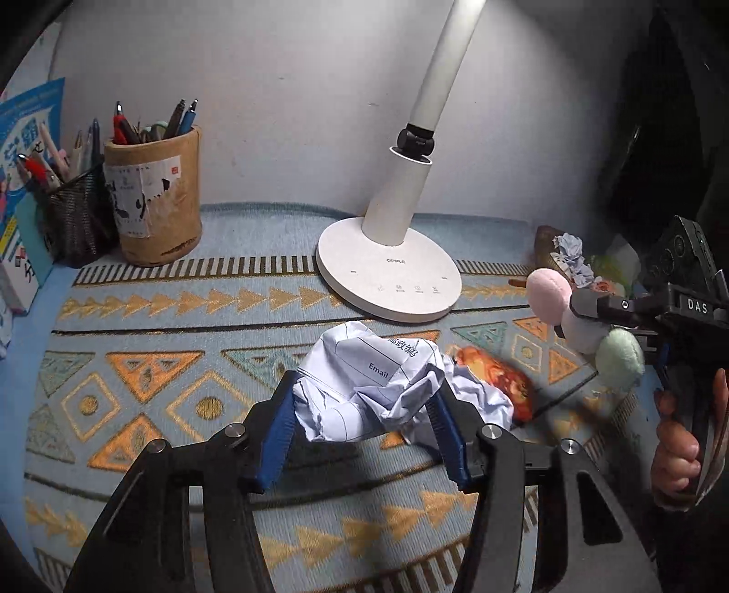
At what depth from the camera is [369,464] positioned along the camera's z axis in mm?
158

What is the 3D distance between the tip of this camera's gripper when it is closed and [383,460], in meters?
0.07

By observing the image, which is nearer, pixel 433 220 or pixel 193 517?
pixel 193 517

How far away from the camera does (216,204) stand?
11.36 inches

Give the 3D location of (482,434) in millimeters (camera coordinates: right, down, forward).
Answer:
(35, 38, 70)

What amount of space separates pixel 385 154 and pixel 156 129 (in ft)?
0.85

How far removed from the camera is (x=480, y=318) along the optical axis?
289mm

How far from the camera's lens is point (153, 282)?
0.21 metres

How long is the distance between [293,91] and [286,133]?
5.0cm

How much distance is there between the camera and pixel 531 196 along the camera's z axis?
419 mm

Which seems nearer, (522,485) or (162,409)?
(522,485)

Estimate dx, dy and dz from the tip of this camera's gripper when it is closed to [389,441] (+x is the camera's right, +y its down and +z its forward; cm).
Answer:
(1.9, 5.7, 4.1)

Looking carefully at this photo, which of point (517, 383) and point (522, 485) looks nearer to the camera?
point (522, 485)

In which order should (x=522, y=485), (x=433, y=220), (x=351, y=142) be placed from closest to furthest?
(x=522, y=485) < (x=351, y=142) < (x=433, y=220)

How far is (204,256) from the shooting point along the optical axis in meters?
0.25

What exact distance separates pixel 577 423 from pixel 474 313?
0.17 metres

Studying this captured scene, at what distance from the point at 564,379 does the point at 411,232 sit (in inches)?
10.35

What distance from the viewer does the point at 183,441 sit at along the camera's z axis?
0.434ft

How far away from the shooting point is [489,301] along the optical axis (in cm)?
31.7

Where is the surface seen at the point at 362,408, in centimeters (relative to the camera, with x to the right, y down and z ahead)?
(0.0, 4.4, 11.4)

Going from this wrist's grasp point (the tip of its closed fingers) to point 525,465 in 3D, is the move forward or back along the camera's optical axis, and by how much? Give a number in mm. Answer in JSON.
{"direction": "back", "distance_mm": 74}

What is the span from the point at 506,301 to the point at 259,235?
31.0 cm

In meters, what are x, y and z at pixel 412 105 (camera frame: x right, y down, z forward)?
(0.059, -0.234, 0.265)

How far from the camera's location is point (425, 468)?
16.2 cm

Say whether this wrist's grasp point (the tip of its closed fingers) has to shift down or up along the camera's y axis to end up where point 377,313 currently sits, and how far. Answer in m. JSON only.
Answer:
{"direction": "up", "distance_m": 0.028}

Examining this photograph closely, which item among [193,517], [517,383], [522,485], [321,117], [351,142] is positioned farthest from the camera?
[351,142]

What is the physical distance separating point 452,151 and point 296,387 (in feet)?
1.17
